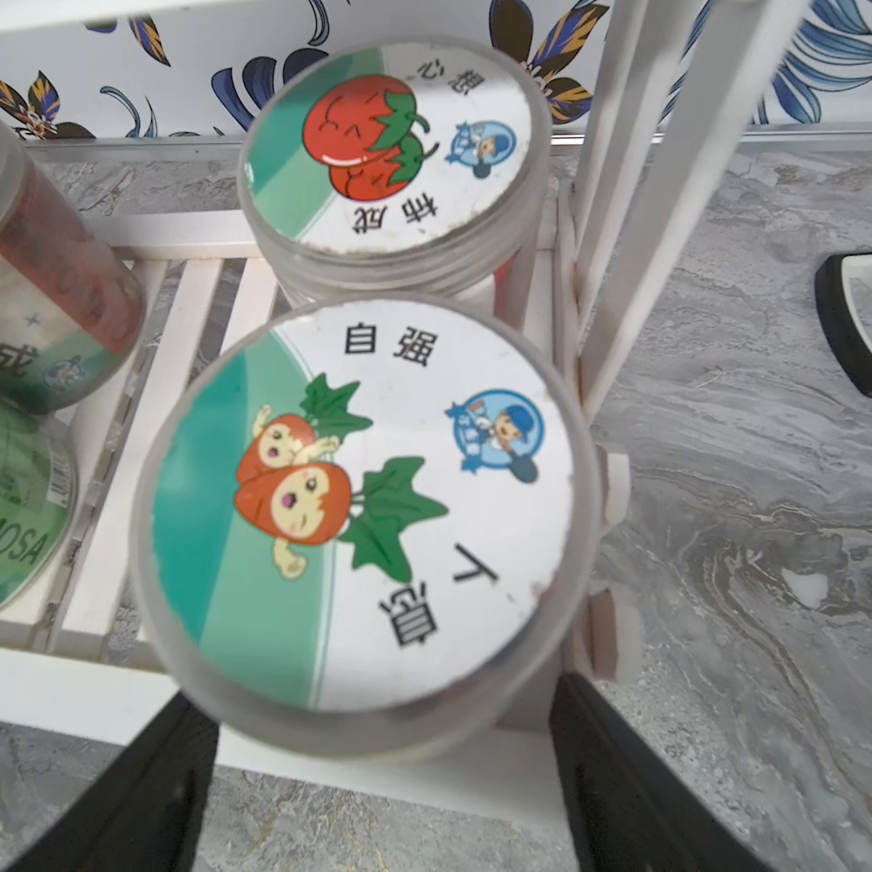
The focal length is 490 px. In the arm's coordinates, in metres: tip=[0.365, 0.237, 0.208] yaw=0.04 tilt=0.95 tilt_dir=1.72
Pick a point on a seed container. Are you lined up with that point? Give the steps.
Seed container: pixel (365, 511)
Going straight down, the gripper lands at: (442, 703)
Offset right in the image ≈ -0.001 m
Offset up in the image ≈ 0.028 m
Image right, in the arm's axes = (cos(yaw), sin(yaw)) = (cos(0.04), sin(0.04)) = (0.999, 0.040)
Image up, in the arm's axes = (-sin(yaw), cos(yaw)) = (-0.040, 0.999)
Move = offset right × image right + offset up × image up = -0.001 × (0.999, 0.040) + 0.028 × (-0.040, 0.999) = (-0.002, 0.028) m
New position = tip + move = (0.365, 0.237) + (-0.002, 0.028) = (0.363, 0.265) m
Distance to move = √((-0.002)² + 0.028²) = 0.028 m
Lined up (within 0.02 m)? 0.028 ≥ 0.02, so no
